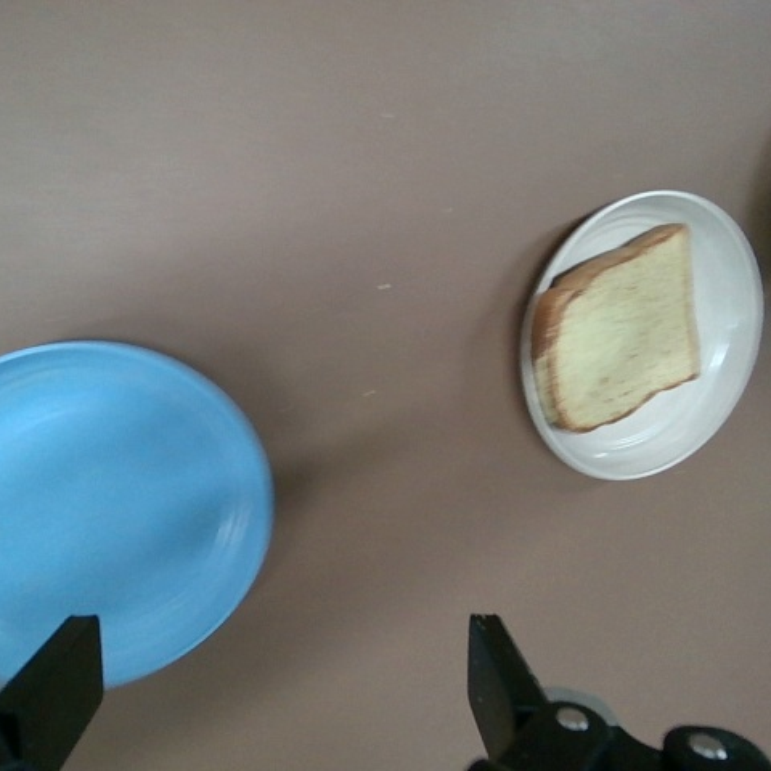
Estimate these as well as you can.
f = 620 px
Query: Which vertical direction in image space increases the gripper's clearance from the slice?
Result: Down.
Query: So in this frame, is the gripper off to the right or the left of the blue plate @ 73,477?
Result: Right.
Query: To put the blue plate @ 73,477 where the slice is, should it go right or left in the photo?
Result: Right.
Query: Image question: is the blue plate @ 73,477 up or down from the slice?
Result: Down.
